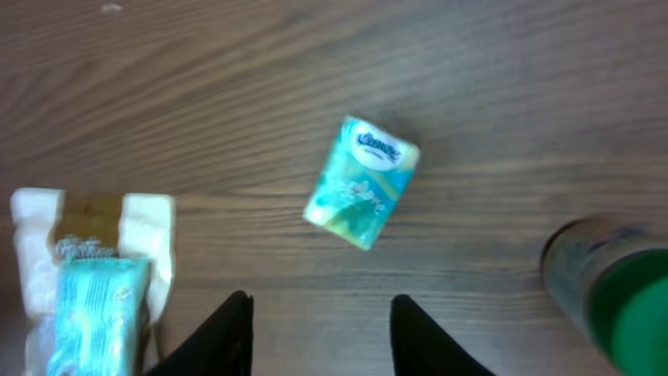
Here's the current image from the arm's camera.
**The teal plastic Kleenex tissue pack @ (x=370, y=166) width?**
~4.9 centimeters

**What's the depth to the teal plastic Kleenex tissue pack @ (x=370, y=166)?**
~20.6 centimeters

